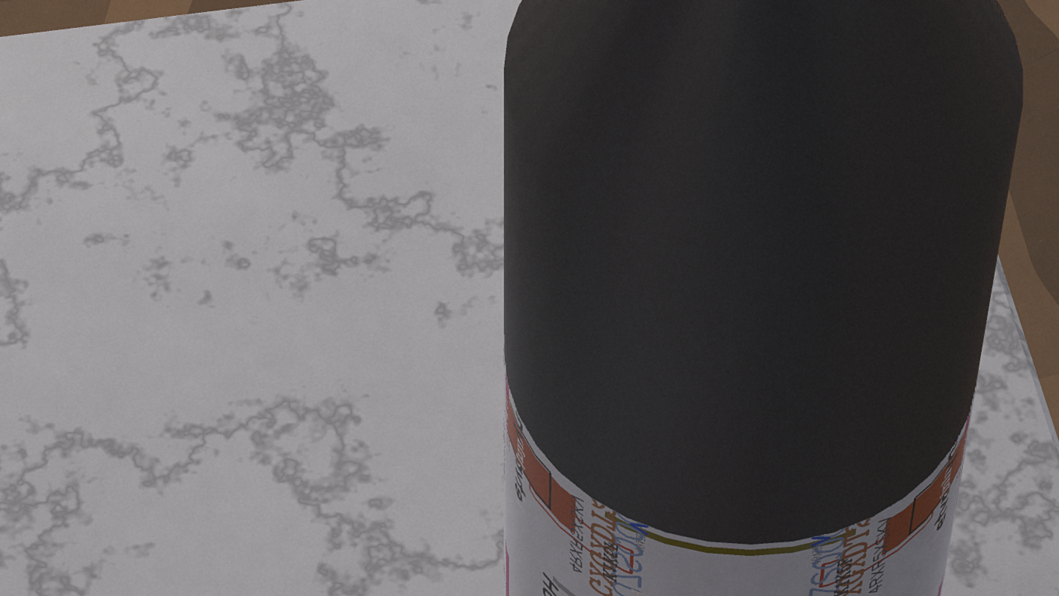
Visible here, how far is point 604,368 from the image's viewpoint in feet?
2.049

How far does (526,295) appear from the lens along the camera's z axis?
635 mm

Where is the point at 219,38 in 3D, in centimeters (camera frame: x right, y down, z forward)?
(-8.0, -6.7, 93.5)

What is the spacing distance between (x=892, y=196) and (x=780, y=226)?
19 mm

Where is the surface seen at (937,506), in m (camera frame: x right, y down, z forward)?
(0.076, 0.039, 0.674)

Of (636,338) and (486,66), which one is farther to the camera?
(486,66)

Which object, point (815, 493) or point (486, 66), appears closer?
point (815, 493)

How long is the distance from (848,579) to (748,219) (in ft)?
0.347

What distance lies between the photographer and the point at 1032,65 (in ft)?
5.914

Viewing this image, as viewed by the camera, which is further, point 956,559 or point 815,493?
point 956,559

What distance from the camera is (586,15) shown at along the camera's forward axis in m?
0.593

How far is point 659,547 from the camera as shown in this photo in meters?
0.656

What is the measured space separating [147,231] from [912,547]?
0.926ft

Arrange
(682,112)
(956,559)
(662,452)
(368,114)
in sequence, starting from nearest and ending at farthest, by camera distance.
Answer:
(682,112)
(662,452)
(956,559)
(368,114)

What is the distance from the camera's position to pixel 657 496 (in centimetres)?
64.4

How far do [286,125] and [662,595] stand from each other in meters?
0.281

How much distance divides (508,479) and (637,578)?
0.132 feet

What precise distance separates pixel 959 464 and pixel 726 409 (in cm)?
7.6

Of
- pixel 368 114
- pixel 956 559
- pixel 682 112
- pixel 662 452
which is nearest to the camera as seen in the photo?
pixel 682 112

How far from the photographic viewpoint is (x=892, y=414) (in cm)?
63.1

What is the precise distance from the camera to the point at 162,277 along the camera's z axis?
0.886 m

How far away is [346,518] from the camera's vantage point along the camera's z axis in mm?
842

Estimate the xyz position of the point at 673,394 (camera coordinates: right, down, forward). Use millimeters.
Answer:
(25, 16, 619)
